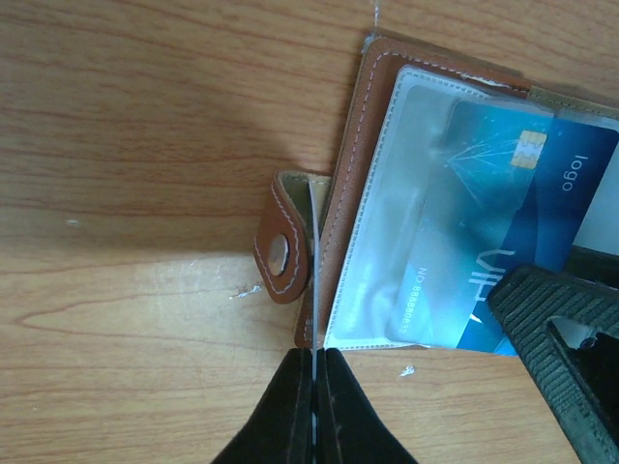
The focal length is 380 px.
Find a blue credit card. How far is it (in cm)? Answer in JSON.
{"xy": [516, 176], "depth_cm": 11.6}
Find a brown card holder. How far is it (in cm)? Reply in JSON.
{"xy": [282, 260], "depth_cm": 10.8}
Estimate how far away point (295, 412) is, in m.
0.06
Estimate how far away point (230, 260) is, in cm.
11.9
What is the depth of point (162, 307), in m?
0.12
